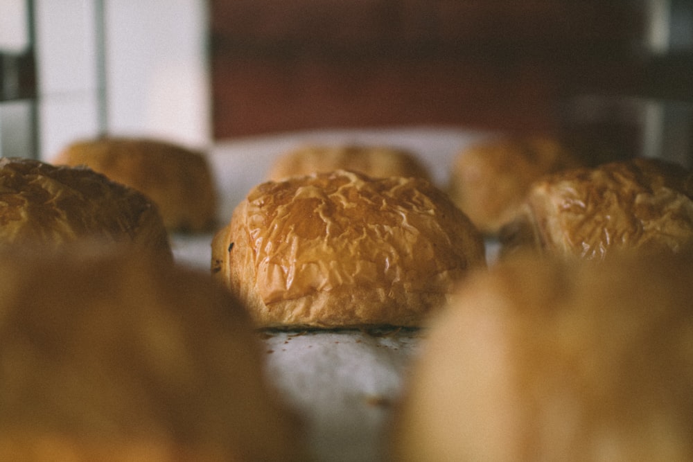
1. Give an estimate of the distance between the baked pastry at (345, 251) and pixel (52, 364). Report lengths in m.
0.158 m.
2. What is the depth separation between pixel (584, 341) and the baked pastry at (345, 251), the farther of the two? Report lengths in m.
0.136 m.
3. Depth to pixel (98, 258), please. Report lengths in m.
0.242 m.
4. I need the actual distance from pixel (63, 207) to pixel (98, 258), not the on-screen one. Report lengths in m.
0.133 m.
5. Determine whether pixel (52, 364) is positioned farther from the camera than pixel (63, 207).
Nope.
